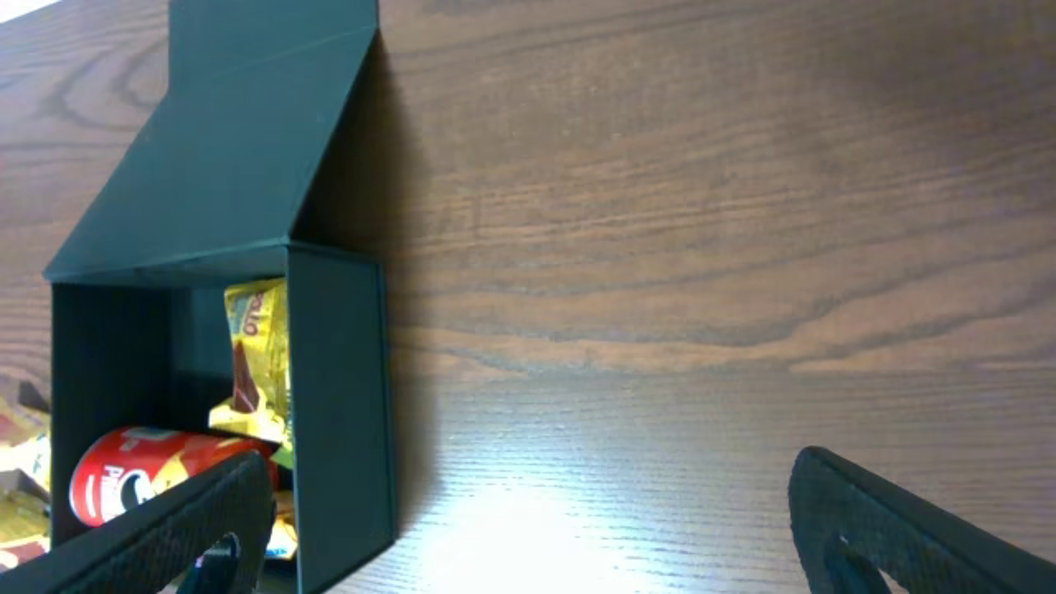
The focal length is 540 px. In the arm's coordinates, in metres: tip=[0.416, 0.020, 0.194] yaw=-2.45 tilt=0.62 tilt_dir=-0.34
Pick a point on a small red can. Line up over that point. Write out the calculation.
Small red can: pixel (141, 459)
Going straight down, the gripper lands at: (654, 395)
Gap right in the picture: about -0.299 m
Gap up in the picture: about -0.046 m
Picture right, in the arm's axes = (cos(yaw), sin(yaw)) = (cos(-2.45), sin(-2.45)) = (-0.770, -0.638)
Picture up, in the arm's axes = (-sin(yaw), cos(yaw)) = (0.638, -0.770)
Move = gap right * picture right + gap up * picture up = -0.299 * (-0.770, -0.638) + (-0.046) * (0.638, -0.770) = (0.201, 0.226) m
New position = tip + move = (0.416, 0.020) + (0.201, 0.226) = (0.617, 0.246) m
Distance to move = sqrt(0.201^2 + 0.226^2) = 0.302 m
Already lined up (within 0.02 m)? 0.302 >= 0.02, so no
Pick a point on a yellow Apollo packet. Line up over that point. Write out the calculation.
Yellow Apollo packet: pixel (254, 413)
Going straight down, the gripper lands at: (654, 395)
Gap right in the picture: about -0.236 m
Gap up in the picture: about -0.017 m
Picture right, in the arm's axes = (cos(yaw), sin(yaw)) = (cos(-2.45), sin(-2.45)) = (-0.770, -0.638)
Picture up, in the arm's axes = (-sin(yaw), cos(yaw)) = (0.638, -0.770)
Move = gap right * picture right + gap up * picture up = -0.236 * (-0.770, -0.638) + (-0.017) * (0.638, -0.770) = (0.171, 0.164) m
New position = tip + move = (0.416, 0.020) + (0.171, 0.164) = (0.587, 0.184) m
Distance to move = sqrt(0.171^2 + 0.164^2) = 0.237 m
Already lined up (within 0.02 m)? 0.237 >= 0.02, so no
